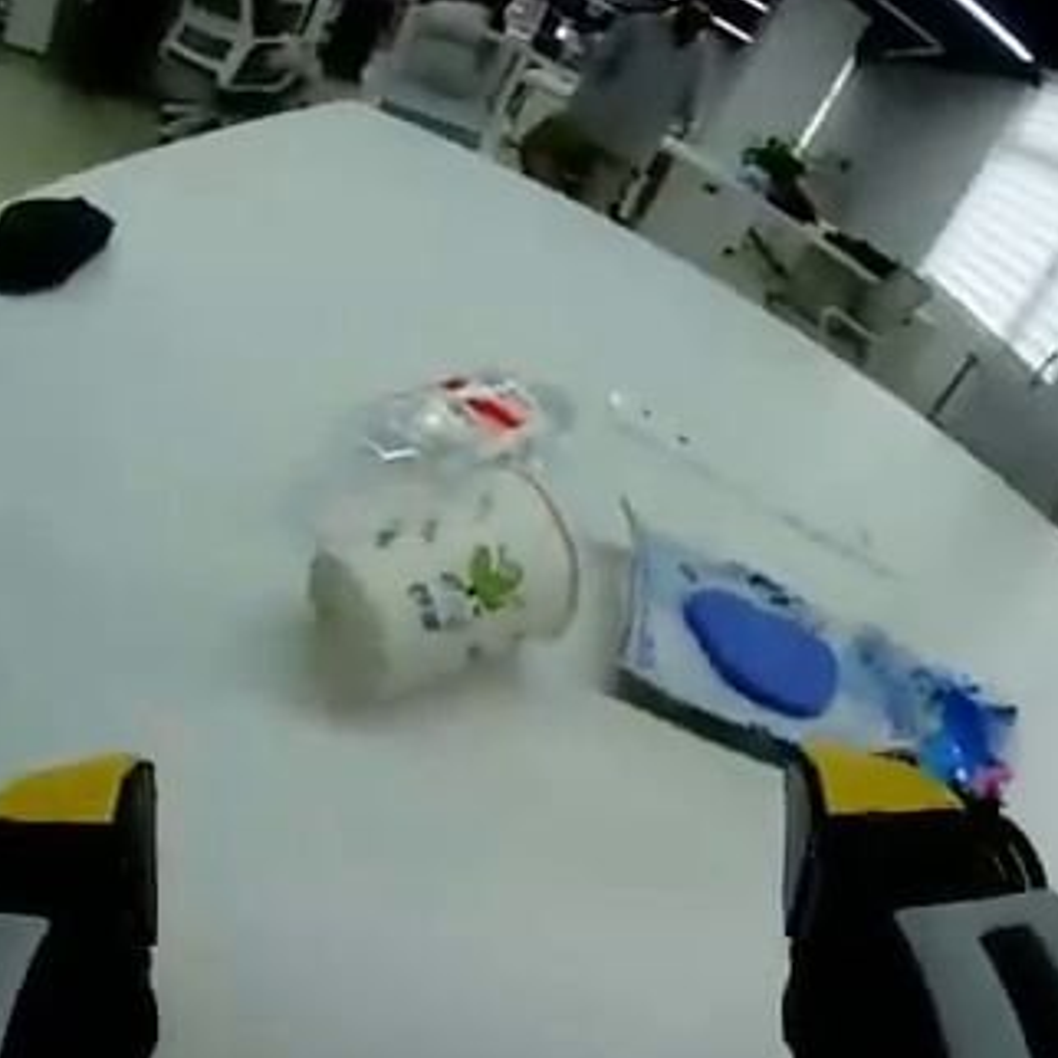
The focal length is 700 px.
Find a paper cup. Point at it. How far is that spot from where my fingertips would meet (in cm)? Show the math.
Where the fingertips would meet: pixel (457, 726), depth ≈ 12.4 cm
Paper cup: pixel (451, 579), depth ≈ 22.8 cm
Forward = object depth - fingertip depth = 22.8 - 12.4 = 10.4 cm
Right of the fingertips ≈ -0.4 cm
Down from the fingertips ≈ -1.0 cm
Straight-line distance = sqrt(forward^2 + right^2 + down^2) = sqrt(10.4^2 + (-0.4)^2 + (-1.0)^2) = 10.5 cm
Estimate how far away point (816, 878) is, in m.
0.072
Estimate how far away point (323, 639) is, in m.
0.255
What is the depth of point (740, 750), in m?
0.294
